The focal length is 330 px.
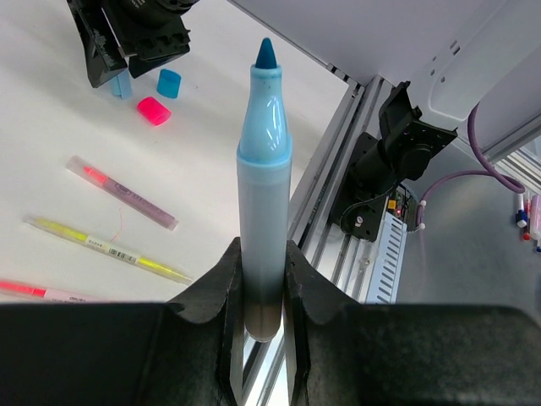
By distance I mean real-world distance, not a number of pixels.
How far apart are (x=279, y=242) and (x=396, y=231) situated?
410 millimetres

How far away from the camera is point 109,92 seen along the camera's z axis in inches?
15.16

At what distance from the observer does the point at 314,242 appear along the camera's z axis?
0.401 metres

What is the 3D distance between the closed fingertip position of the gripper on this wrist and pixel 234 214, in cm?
22.8

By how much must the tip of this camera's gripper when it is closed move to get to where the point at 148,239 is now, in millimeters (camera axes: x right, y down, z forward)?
(-118, 13, 169)

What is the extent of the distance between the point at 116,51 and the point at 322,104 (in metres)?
0.339

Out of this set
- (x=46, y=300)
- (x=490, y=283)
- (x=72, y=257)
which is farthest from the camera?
(x=490, y=283)

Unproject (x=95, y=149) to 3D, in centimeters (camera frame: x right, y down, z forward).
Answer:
(-18.5, -6.0, 34.2)

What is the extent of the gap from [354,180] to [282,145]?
39.8cm

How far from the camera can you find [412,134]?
36.1cm

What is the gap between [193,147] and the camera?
0.396m

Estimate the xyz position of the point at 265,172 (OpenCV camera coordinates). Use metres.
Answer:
(-0.001, -0.008, 0.080)

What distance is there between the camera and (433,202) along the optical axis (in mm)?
539

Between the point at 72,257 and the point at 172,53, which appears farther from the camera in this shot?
the point at 172,53

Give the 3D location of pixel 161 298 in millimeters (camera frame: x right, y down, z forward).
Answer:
(-99, 83, 297)

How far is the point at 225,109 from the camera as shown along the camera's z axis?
0.450m

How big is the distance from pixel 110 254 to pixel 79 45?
281 millimetres

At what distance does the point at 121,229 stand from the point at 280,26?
563mm

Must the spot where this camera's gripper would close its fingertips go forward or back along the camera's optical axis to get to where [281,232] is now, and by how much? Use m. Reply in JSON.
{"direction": "back", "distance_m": 0.053}

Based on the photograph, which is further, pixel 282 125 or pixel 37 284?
pixel 37 284

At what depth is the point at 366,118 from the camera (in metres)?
0.587

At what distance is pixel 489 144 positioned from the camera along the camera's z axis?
686 mm

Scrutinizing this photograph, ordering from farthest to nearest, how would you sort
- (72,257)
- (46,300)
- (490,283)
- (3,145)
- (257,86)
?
1. (490,283)
2. (3,145)
3. (72,257)
4. (46,300)
5. (257,86)

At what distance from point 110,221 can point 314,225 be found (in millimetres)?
234

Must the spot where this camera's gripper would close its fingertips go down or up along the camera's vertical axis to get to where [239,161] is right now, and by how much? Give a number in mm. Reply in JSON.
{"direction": "up", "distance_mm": 30}

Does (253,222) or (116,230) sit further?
(116,230)

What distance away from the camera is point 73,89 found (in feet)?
1.206
